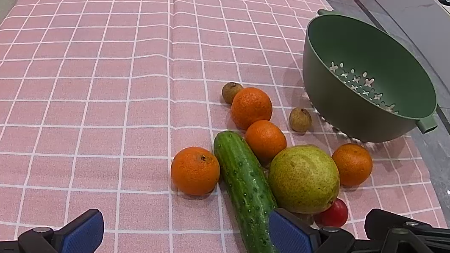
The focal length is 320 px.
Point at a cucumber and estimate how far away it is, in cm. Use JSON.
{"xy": [251, 195], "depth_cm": 26.0}
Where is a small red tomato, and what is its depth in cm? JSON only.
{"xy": [335, 215], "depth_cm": 26.9}
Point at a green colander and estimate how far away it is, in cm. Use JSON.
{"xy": [364, 82], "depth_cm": 42.9}
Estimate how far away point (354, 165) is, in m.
0.292
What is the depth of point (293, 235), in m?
0.115
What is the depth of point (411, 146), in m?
0.364
